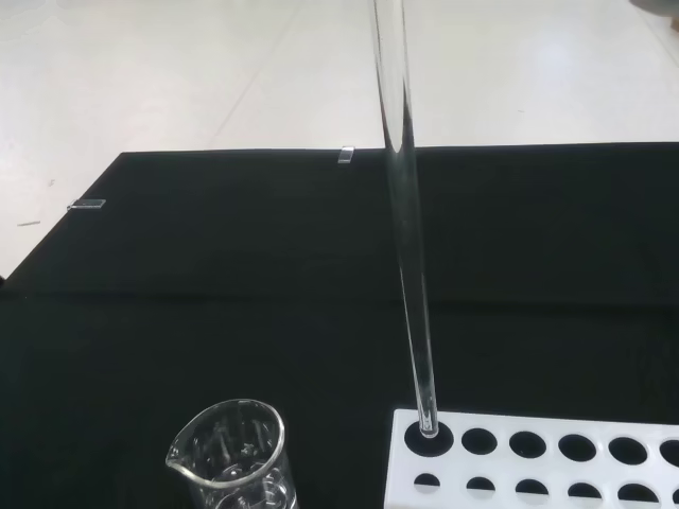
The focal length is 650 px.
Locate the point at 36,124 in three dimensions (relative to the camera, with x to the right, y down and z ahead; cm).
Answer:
(-102.3, -43.9, 218.9)

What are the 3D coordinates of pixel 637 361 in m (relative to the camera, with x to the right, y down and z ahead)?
(0.249, 0.090, 0.553)

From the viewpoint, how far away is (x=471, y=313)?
0.62 meters

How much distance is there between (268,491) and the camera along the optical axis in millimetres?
399

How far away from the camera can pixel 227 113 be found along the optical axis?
6.505 feet

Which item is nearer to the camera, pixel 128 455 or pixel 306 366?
pixel 128 455

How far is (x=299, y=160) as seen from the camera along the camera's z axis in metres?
0.91

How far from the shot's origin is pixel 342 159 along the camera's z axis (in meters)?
0.90

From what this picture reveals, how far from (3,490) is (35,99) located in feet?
6.72

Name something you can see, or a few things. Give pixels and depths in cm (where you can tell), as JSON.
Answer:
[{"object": "rod", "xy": [407, 244]}, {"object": "rack", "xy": [529, 461], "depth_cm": 39.2}]

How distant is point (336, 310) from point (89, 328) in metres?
0.25

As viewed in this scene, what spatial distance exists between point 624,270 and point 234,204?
1.507ft

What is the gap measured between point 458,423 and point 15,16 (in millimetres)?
3307

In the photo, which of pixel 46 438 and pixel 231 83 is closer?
pixel 46 438

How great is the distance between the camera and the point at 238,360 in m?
0.60

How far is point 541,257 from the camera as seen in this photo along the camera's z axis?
67.8cm

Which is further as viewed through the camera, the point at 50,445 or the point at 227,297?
the point at 227,297

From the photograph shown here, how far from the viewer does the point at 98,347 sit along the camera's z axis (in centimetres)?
62.9
